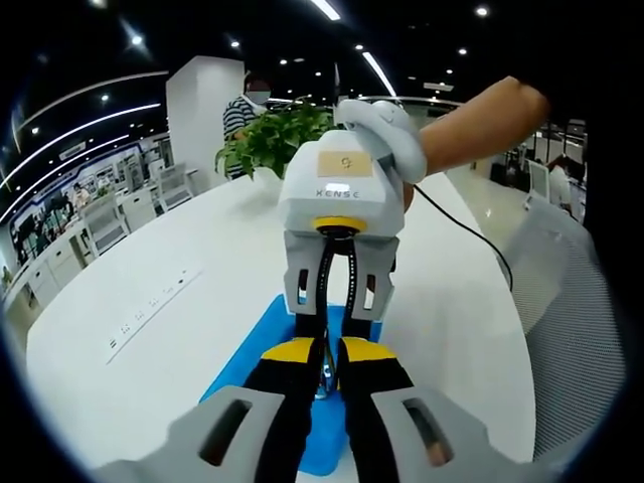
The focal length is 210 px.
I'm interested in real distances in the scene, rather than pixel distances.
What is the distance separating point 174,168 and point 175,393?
9.018 feet

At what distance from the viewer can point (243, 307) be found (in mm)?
292

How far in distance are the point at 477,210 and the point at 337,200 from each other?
3.305m

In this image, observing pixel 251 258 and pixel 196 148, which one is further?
pixel 196 148

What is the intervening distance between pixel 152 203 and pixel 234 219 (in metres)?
2.068

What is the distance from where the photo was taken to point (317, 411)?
159 millimetres

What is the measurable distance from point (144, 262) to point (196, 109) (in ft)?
9.529

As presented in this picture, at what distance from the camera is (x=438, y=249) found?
392 millimetres

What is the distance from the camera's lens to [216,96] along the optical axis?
7.396 feet

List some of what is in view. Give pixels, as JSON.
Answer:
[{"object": "tweezers", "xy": [325, 381]}]

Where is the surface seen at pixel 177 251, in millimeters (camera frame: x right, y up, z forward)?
(-386, -21, 452)

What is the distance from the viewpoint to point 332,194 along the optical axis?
0.091 metres

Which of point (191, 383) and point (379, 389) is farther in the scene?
point (191, 383)

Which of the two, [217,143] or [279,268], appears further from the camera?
[217,143]

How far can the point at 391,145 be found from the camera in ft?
0.309

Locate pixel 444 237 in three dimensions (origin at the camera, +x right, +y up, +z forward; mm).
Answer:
(263, 11, 426)

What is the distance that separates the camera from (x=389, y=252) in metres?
0.151

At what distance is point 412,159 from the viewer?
0.094 meters
